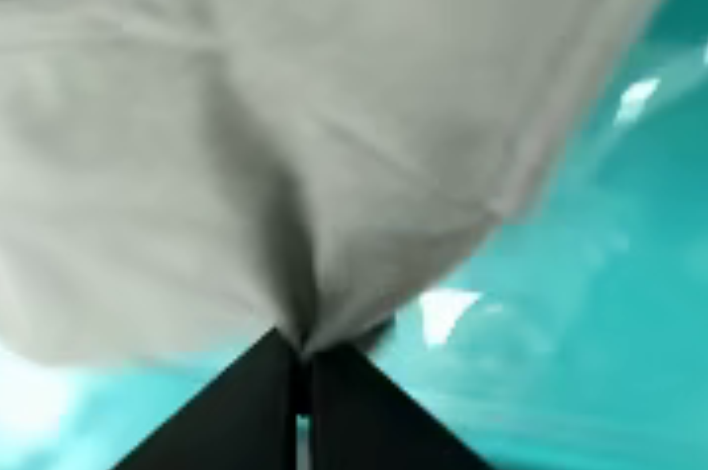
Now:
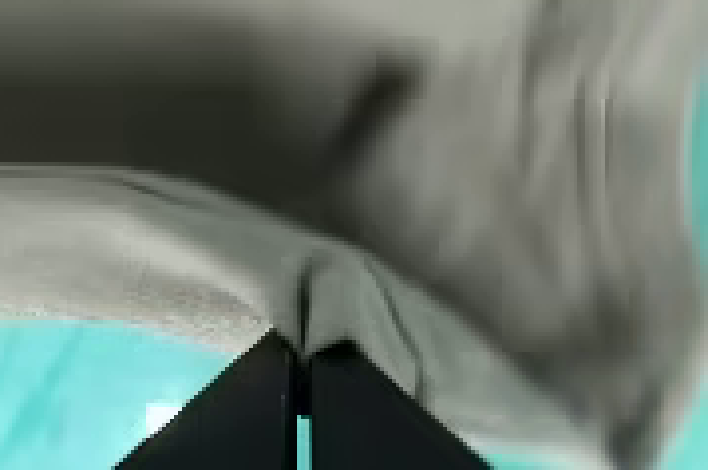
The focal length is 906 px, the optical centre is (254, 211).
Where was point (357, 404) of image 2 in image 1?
on the gripper
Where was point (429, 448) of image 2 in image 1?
on the gripper
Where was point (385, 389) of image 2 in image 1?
on the gripper
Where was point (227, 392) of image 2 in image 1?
on the gripper
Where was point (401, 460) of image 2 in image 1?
on the gripper
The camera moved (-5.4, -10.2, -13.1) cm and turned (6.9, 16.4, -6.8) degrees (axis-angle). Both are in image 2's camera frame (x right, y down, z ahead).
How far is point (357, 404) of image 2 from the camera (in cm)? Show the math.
Match in image 1: it moves with the camera, so can't triangulate
Depth by eye ≈ 12.9 cm
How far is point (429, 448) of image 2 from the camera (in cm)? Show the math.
Match in image 1: it moves with the camera, so can't triangulate
Depth by eye ≈ 11.6 cm
